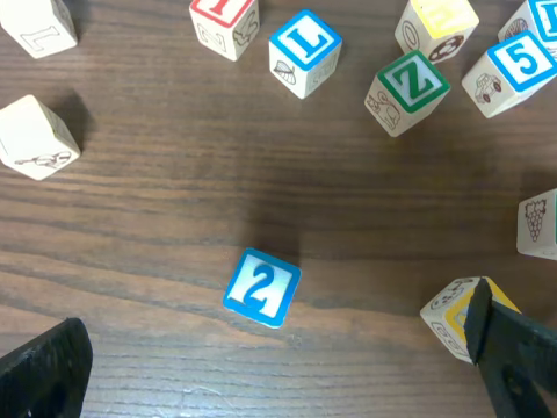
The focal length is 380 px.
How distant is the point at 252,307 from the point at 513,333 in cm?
11.5

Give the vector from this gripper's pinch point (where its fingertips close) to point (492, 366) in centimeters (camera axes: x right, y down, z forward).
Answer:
(5.1, 0.2, -0.8)

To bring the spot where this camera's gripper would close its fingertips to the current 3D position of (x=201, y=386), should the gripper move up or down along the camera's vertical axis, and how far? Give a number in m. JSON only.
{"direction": "down", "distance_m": 0.058}

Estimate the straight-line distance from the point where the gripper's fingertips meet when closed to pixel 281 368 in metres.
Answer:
0.11

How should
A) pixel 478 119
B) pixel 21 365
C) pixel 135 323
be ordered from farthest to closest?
pixel 478 119 > pixel 135 323 > pixel 21 365

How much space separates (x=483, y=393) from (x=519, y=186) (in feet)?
0.39

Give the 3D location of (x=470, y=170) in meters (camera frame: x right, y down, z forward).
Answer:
(0.114, -0.023, 0.225)

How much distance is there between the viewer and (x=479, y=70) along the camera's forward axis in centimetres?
21.9

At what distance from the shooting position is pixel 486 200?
0.22 metres

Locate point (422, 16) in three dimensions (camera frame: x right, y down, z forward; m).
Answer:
(0.082, -0.109, 0.213)

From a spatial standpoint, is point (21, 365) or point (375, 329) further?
point (375, 329)

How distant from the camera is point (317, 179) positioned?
8.73 inches

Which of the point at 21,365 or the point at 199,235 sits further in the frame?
the point at 199,235

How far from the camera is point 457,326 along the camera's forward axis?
0.17m

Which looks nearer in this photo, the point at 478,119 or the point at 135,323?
the point at 135,323

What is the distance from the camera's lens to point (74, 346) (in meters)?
0.09

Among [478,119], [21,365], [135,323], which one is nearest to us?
[21,365]

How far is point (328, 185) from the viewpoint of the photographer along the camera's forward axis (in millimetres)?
221

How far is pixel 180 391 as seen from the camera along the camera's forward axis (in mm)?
194

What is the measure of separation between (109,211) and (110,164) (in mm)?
29

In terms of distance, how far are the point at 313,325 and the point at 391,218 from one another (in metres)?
0.07

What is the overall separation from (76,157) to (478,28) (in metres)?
0.27

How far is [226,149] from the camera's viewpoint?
0.740 ft

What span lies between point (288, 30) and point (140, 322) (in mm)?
180

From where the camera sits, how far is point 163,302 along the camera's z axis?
0.20m

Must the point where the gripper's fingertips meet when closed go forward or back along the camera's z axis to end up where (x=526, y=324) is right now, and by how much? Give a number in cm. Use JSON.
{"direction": "back", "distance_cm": 1.7}

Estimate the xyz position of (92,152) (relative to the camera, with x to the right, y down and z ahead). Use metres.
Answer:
(-0.112, -0.034, 0.224)
